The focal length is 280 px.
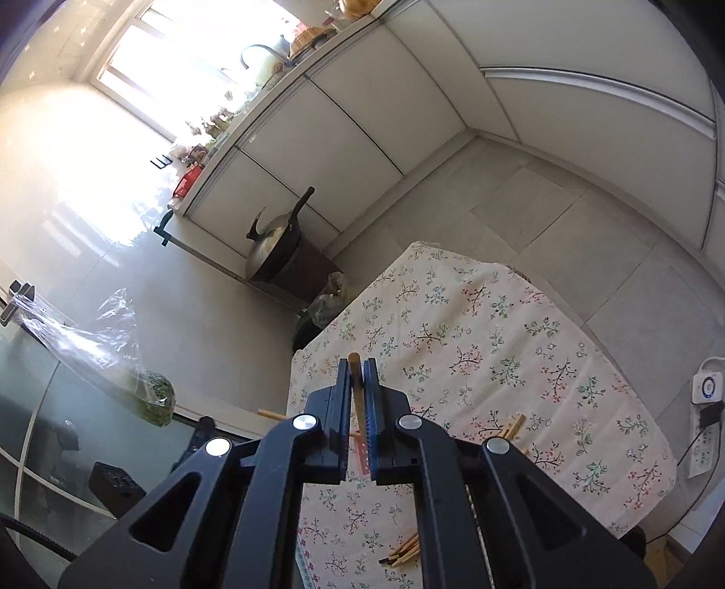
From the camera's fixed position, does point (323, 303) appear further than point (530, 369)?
Yes

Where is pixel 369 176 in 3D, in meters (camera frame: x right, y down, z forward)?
(0.050, -0.549, 1.160)

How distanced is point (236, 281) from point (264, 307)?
0.170 m

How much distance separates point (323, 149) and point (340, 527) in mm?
1228

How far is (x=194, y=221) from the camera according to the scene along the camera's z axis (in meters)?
1.090

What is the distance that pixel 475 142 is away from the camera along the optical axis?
110.6cm

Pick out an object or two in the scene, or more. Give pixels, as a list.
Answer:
- single chopstick [356,385]

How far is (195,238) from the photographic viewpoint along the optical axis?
3.461 feet

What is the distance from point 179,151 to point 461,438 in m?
1.886

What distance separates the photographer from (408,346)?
48.5 centimetres

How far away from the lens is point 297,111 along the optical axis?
907 mm

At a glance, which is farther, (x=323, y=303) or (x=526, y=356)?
(x=323, y=303)

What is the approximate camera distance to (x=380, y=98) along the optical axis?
36.51 inches

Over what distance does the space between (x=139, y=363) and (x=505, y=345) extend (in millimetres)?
571

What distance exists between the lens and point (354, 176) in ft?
3.755

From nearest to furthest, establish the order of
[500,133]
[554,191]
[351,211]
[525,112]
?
[525,112] → [554,191] → [500,133] → [351,211]

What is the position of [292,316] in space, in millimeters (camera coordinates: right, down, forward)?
(-309, 76, 1288)

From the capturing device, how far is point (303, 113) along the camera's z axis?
91.9 centimetres
